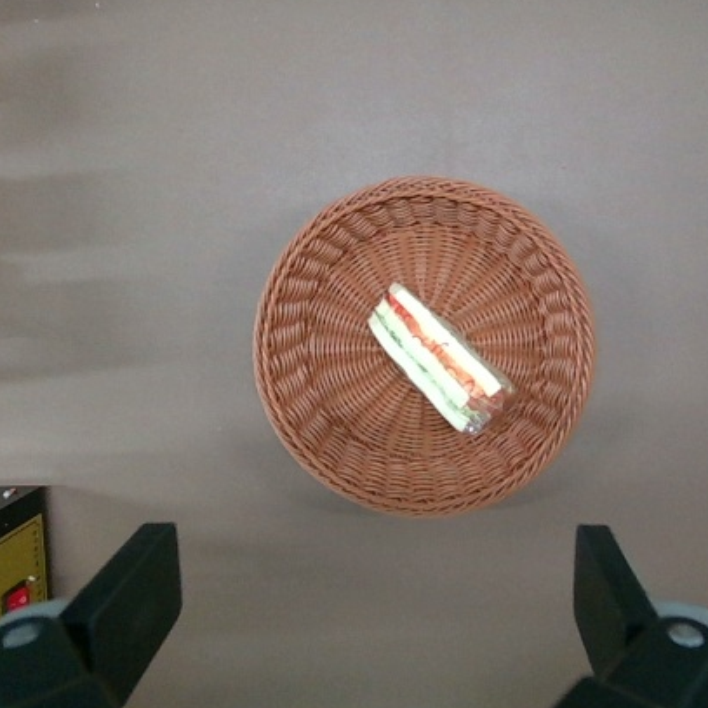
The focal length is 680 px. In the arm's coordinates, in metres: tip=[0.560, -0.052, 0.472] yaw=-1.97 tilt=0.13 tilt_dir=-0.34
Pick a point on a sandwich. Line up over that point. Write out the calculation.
Sandwich: at (437, 359)
Spot straight below the gripper: (419, 365)
Offset right in the image: about 0.015 m
Offset up in the image: about 0.006 m
Image right, in the arm's axes = (cos(yaw), sin(yaw)) = (cos(-1.97), sin(-1.97)) = (-0.389, -0.921)
Image up, in the arm's axes = (-sin(yaw), cos(yaw)) = (0.921, -0.389)
Move = offset right * image right + offset up * image up = 0.015 * (-0.389, -0.921) + 0.006 * (0.921, -0.389) = (0.000, -0.016) m
Goal = tip + move = (0.560, -0.052) + (0.000, -0.016) = (0.560, -0.068) m
Distance to move = sqrt(0.000^2 + (-0.016)^2) = 0.016 m
Lined up before moving (within 0.02 m)? 0.016 < 0.02, so yes
